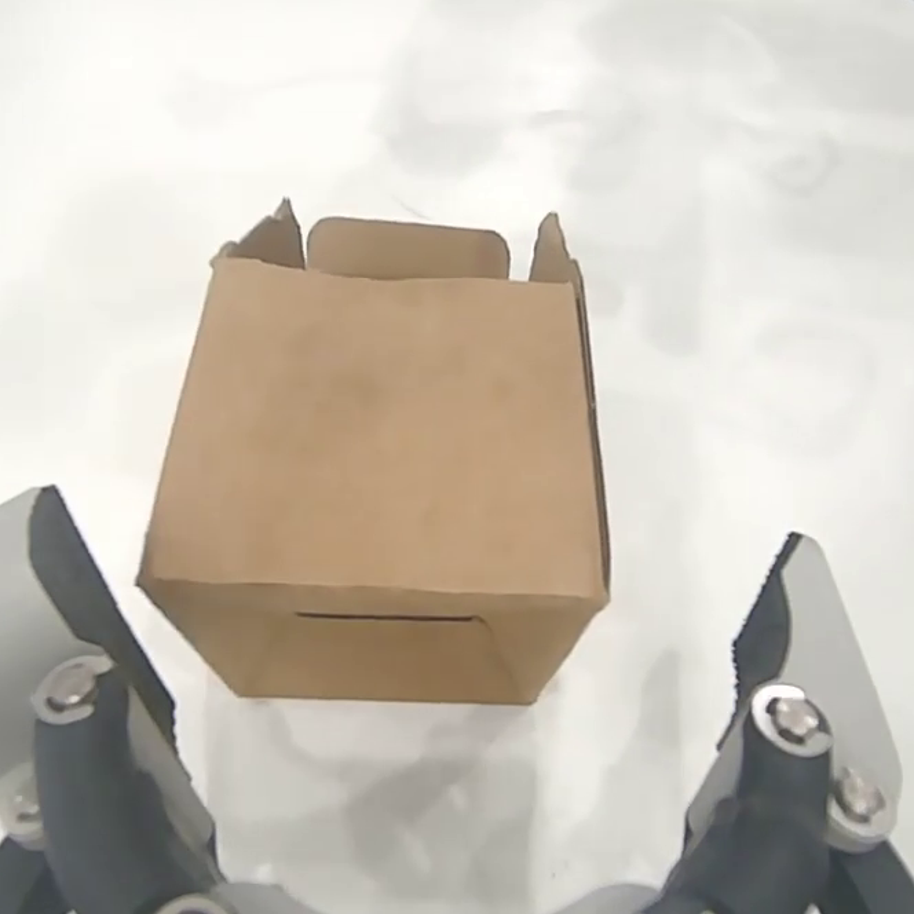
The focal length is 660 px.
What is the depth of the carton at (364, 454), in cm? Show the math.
Physical size ≈ 7.6 cm
Edges: (167, 449), (600, 462)
Size in pixels = √((600 − 167)² + (462 − 449)²) = 433 px
Distance = focal length × physical size ÷ size in pixels = 660 × 7.6 ÷ 433 = 11.6 cm
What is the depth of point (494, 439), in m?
0.12
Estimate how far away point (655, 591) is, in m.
0.20
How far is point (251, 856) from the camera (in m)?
0.16
